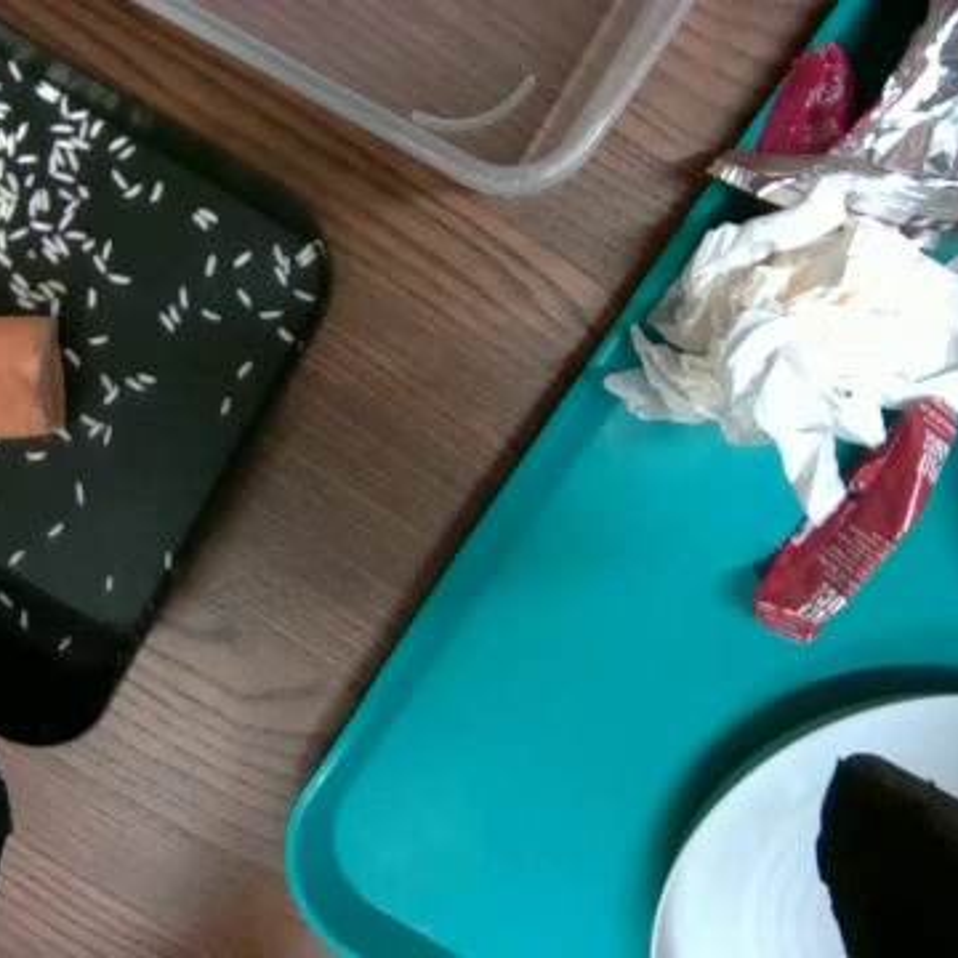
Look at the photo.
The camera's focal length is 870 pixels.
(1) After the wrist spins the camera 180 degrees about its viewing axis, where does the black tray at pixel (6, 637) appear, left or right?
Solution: right
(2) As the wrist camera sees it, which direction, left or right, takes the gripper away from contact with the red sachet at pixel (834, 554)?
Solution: left
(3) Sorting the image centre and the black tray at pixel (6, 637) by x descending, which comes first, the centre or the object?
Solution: the centre
